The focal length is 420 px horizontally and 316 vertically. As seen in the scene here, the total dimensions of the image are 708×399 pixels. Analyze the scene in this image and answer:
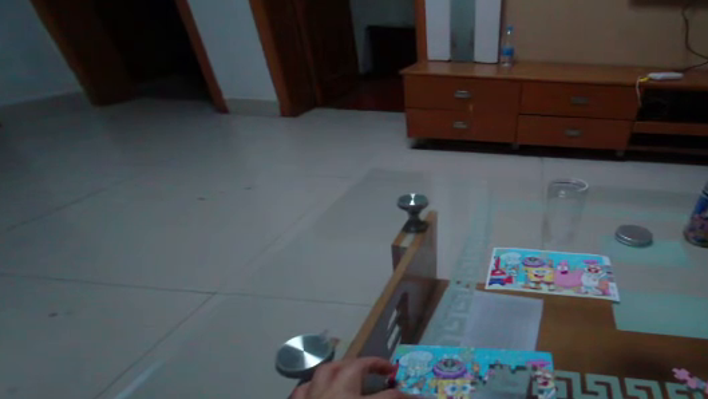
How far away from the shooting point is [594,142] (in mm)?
1593

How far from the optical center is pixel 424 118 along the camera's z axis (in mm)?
1763

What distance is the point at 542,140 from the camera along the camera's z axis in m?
1.657

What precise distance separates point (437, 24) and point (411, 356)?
1.867m

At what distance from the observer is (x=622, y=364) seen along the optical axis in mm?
652

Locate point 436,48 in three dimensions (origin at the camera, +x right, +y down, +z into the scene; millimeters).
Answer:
(369, -915, 1877)

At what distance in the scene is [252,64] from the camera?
7.869 ft

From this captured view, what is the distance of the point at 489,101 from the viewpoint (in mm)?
1603

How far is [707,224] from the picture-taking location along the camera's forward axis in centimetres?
45.2

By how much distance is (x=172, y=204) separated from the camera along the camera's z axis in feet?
5.416

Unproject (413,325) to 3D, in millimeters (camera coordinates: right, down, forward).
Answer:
(114, 323, 814)

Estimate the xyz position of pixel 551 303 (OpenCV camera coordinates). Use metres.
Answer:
(0.389, 0.284, 0.776)

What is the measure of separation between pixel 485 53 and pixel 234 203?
1300 mm

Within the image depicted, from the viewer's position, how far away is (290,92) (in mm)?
2534

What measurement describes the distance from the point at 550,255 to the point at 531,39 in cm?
162.7
